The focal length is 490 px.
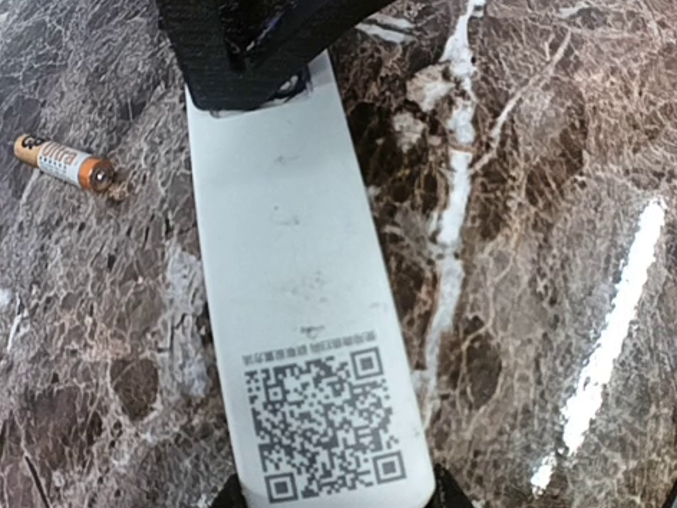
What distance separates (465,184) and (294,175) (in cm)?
4.2

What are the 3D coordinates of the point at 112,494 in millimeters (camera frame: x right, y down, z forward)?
(-60, 65, 112)

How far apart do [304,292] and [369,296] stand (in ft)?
0.040

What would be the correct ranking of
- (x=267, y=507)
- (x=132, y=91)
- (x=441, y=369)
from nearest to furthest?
(x=267, y=507)
(x=441, y=369)
(x=132, y=91)

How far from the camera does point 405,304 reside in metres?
0.110

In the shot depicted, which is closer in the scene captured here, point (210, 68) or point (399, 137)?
point (210, 68)

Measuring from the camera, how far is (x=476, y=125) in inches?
4.63

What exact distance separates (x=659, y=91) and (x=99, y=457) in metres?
0.181

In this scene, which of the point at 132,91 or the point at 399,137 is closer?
the point at 399,137

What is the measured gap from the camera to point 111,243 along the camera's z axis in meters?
0.130

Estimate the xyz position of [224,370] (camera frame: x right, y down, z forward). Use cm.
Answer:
(-2.1, 2.2, 8.8)

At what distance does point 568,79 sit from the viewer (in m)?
0.116

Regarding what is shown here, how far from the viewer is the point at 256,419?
0.085m

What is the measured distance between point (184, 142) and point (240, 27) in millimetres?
45

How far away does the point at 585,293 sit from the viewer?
0.336ft

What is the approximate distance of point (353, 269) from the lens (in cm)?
9.3

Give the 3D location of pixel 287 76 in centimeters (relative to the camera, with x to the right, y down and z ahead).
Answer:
(-1.0, -3.6, 9.7)

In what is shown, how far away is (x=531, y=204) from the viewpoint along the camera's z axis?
0.110 m

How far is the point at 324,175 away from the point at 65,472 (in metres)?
0.109

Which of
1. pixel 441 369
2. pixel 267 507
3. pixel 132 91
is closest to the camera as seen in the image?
pixel 267 507

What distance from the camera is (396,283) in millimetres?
112

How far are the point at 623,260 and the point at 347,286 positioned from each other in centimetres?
6.6

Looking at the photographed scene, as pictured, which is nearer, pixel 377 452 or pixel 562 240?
pixel 377 452
